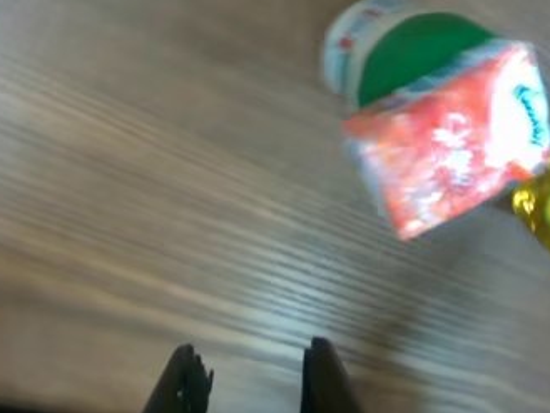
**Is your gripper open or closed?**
Your gripper is open.

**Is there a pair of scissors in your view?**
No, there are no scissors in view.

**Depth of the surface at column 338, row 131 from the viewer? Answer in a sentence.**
The distance between the lens and the surface at column 338, row 131 is 31.8 centimeters.

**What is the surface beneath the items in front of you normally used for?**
It looks like a wooden tabletop or floor, which is normally used to put things on or walk on.

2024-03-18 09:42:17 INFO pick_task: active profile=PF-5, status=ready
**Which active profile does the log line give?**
The active profile is PF-5.

